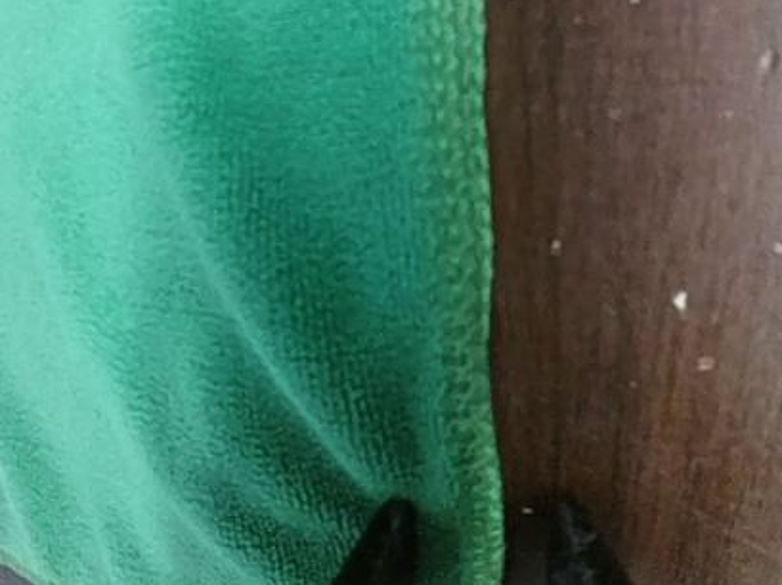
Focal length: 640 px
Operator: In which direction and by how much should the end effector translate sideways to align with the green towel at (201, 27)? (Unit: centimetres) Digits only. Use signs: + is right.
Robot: -4.6
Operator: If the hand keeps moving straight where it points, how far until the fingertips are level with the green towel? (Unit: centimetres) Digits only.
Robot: 3.6
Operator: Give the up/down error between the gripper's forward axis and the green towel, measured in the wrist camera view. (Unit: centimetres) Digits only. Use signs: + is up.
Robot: +7.2
